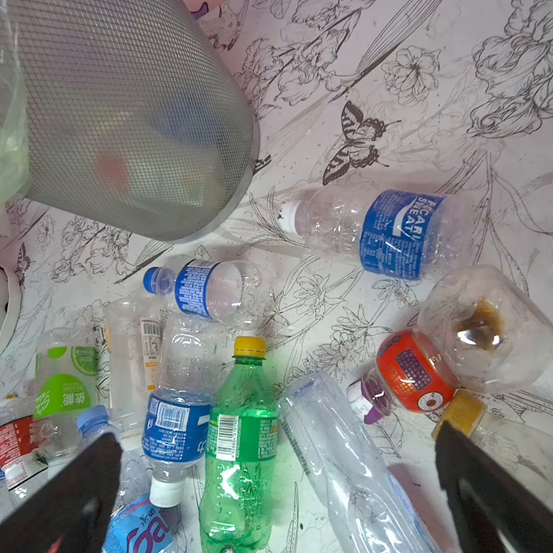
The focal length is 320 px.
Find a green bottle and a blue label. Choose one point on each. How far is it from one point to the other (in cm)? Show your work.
Green bottle: pixel (236, 508), depth ≈ 25.4 cm
Blue label: pixel (399, 214), depth ≈ 24.0 cm
Offset across the image ≈ 24.6 cm
Depth offset = 25.4 − 24.0 = 1.4 cm
Total distance = √(offset across the image² + depth offset²) = √(24.6² + 1.4²) = 24.6 cm
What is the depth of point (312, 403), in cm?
25.3
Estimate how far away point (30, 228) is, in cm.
59.7
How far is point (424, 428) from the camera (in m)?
0.259
